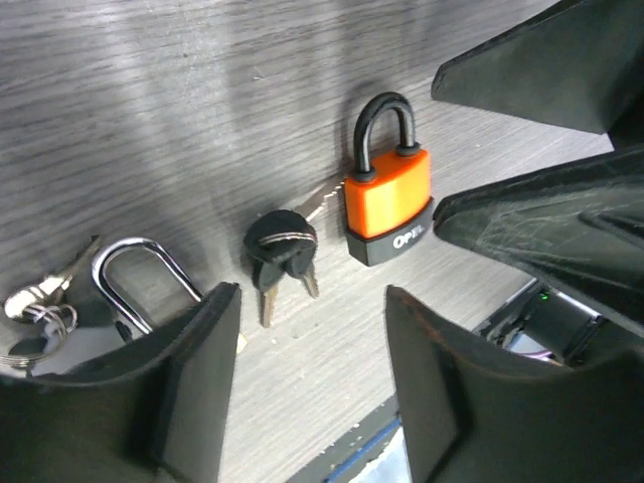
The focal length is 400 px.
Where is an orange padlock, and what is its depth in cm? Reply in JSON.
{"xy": [387, 207], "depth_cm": 16.9}
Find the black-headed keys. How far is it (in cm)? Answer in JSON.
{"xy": [283, 246], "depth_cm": 14.2}
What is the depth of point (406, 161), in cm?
17.0
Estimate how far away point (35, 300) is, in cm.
11.4
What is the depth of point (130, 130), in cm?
10.9
